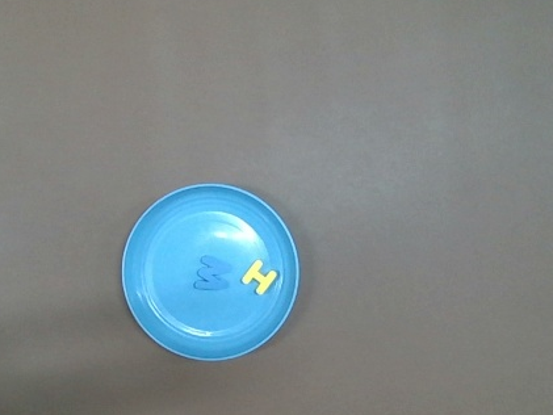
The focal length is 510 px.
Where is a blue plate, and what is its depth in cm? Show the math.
Pixel: (210, 267)
Opposite edges: (122, 272), (298, 272)
Size in the image = 298 − 122 = 176 px
Actual size ≈ 19.7 cm
Distance from the camera = focal length × actual size / size in the image = 510 × 19.7 / 176 = 57.1 cm
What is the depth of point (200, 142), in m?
0.58
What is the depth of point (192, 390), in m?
0.60
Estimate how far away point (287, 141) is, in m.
0.58
